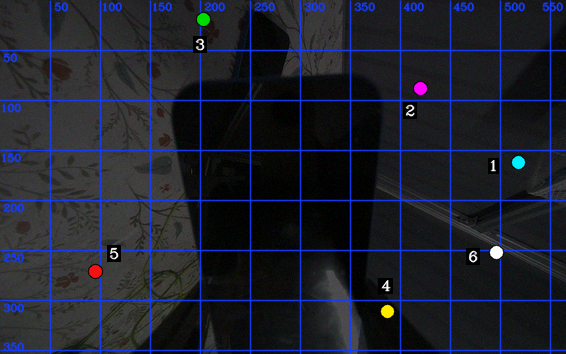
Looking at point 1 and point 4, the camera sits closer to point 4.
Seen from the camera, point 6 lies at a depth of 58.8 cm.
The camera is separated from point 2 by 40.4 cm.
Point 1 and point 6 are 34.8 cm apart.
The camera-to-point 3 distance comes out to 16.7 cm.
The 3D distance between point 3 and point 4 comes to 22.2 cm.
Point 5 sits 18.6 cm from the camera.
